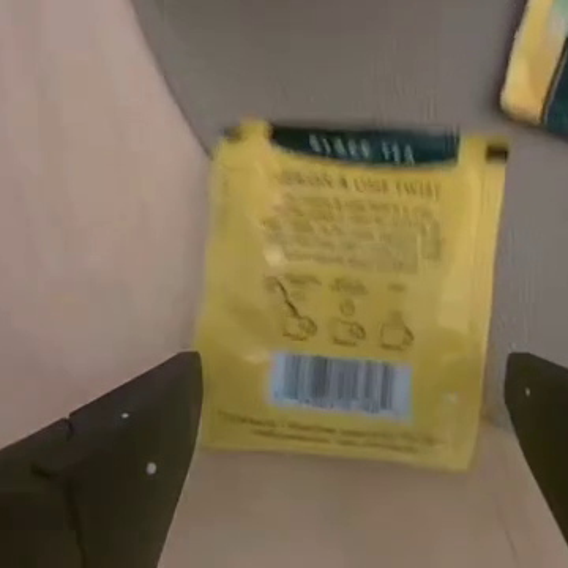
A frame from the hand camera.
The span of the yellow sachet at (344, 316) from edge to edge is 0.064 meters.
